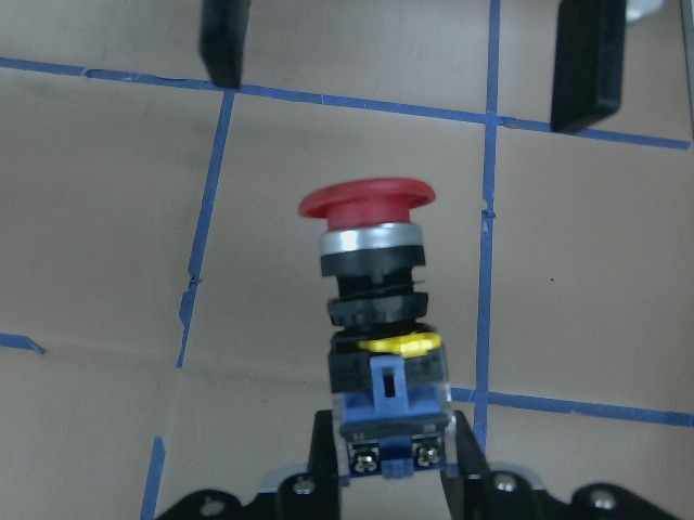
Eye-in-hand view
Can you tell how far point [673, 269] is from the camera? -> 42.9 cm.
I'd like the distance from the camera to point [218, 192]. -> 43.1 cm.
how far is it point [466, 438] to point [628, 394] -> 32.8 cm.
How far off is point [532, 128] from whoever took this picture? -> 45.9 cm.
